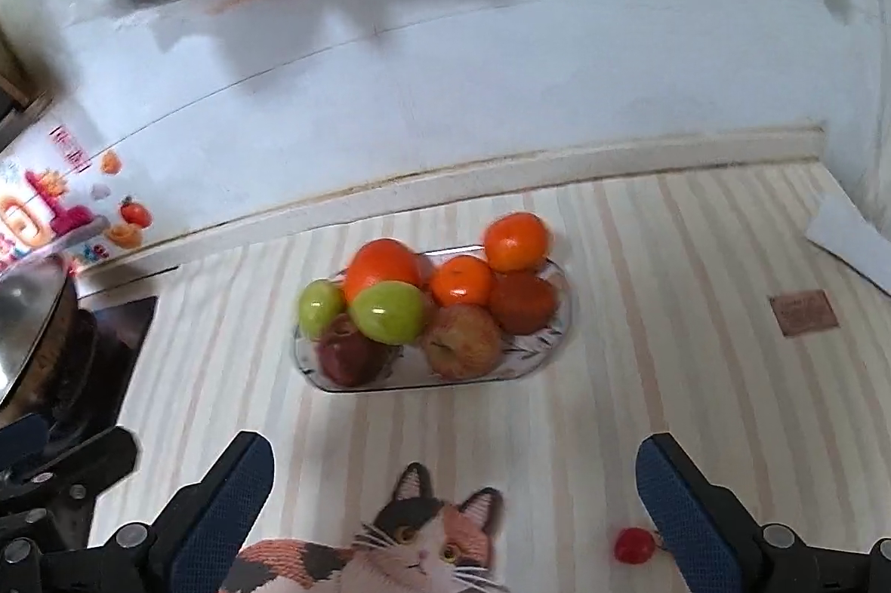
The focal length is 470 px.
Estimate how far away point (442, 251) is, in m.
0.52
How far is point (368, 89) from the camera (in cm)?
45.9
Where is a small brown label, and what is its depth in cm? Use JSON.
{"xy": [802, 313], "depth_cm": 36.7}
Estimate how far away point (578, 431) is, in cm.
36.7
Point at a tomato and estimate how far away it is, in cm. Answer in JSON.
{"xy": [516, 241], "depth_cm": 40.6}
